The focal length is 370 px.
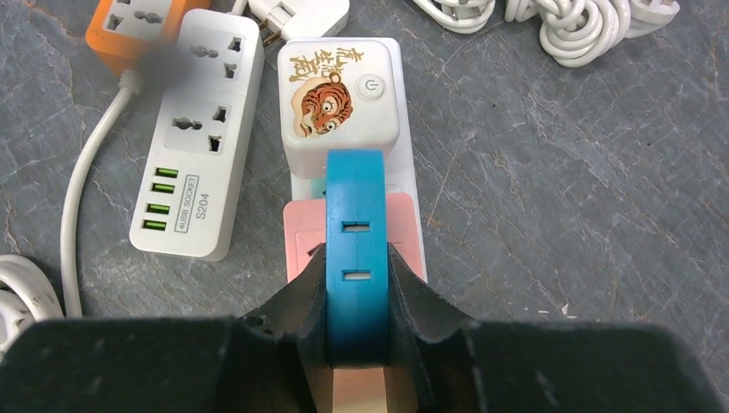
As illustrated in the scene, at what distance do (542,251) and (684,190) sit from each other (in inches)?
5.58

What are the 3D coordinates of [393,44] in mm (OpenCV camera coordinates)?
(21, -111, 252)

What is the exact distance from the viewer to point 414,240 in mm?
167

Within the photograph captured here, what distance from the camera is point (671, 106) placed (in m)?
0.315

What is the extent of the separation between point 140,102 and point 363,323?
0.239 metres

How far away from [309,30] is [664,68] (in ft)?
1.013

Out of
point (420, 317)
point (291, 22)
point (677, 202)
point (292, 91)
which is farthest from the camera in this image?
point (677, 202)

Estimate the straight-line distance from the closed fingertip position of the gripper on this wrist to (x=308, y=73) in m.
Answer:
0.089

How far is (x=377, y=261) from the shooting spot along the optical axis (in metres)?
0.098

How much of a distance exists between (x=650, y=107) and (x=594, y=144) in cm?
6.9

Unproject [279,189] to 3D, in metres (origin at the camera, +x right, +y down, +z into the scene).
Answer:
(-0.056, -0.012, 0.253)

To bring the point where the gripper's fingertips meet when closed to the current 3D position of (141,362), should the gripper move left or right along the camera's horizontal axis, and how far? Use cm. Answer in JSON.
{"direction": "left", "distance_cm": 1.8}

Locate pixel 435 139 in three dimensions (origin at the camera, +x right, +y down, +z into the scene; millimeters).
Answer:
(54, -51, 277)

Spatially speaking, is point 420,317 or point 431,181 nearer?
point 420,317

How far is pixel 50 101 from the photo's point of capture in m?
0.243

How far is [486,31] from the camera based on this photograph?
303mm

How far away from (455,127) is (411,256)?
0.151 meters

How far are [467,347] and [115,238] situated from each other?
10.05 inches

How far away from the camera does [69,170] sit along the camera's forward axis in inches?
9.30

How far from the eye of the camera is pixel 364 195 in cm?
10.2

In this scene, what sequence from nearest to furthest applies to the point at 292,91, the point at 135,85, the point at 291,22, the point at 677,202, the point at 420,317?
the point at 420,317 → the point at 292,91 → the point at 135,85 → the point at 291,22 → the point at 677,202

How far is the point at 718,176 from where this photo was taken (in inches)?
12.08

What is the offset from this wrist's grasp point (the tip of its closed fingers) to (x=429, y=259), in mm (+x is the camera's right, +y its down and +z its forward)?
(47, 19, 108)

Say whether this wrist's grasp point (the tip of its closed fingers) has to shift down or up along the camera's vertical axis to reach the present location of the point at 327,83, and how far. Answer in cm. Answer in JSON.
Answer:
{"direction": "up", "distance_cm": 7.7}

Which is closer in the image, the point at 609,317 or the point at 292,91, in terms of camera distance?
the point at 292,91

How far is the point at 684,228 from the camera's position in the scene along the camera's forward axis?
0.958ft

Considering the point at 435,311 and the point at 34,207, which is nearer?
the point at 435,311
